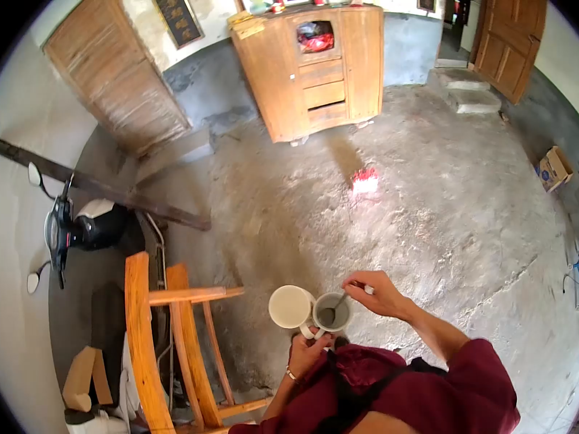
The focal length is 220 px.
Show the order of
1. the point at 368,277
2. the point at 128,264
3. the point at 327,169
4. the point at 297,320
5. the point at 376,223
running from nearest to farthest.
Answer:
1. the point at 368,277
2. the point at 297,320
3. the point at 128,264
4. the point at 376,223
5. the point at 327,169

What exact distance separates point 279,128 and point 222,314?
1.504 meters

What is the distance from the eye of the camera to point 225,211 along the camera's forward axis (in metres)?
1.796

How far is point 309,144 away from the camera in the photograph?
1913 mm

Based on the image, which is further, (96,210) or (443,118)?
(443,118)

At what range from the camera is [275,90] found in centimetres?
140.0

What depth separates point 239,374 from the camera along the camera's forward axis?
118.6cm

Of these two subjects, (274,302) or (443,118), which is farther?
(443,118)

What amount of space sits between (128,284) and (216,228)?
103.7 centimetres

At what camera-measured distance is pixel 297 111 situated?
1614 mm

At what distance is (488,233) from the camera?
1.205m

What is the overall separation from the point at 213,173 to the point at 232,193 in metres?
0.346

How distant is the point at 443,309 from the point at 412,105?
1.983 metres

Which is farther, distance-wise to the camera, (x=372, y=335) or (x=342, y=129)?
(x=342, y=129)

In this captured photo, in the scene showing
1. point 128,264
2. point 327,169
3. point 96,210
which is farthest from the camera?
point 327,169

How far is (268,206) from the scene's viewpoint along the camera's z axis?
1699mm

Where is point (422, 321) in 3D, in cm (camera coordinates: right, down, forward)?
(22.9, 17.9, 30.1)

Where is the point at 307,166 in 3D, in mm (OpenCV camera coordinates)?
(143, -424, 1810)

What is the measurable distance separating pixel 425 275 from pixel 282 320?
1207 millimetres

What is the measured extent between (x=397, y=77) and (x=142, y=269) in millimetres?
2770

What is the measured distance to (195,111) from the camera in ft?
6.131

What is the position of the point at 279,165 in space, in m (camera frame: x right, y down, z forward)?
(-0.090, -0.450, 1.911)

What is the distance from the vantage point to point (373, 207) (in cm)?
152.5
